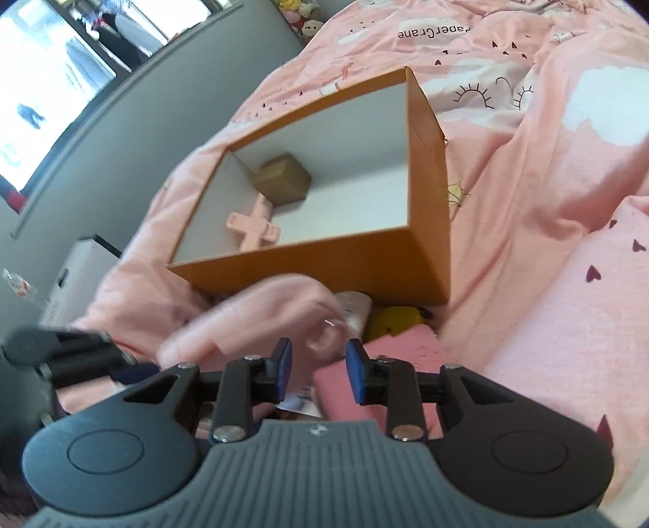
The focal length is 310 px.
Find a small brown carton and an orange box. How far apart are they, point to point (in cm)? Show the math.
Small brown carton: pixel (283, 180), depth ≈ 41.4 cm
Orange box: pixel (348, 260), depth ≈ 22.9 cm
Gap across the image ≈ 14.0 cm
Depth gap = 41.4 - 22.9 = 18.5 cm
Straight-line distance = sqrt(gap across the image^2 + depth gap^2) = sqrt(14.0^2 + 18.5^2) = 23.2 cm
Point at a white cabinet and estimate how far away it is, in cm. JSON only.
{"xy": [77, 272], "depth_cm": 68.6}
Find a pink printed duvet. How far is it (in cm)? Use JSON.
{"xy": [547, 182], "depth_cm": 19.5}
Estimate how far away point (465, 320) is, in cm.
23.5
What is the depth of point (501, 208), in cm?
26.6
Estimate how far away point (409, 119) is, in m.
0.222
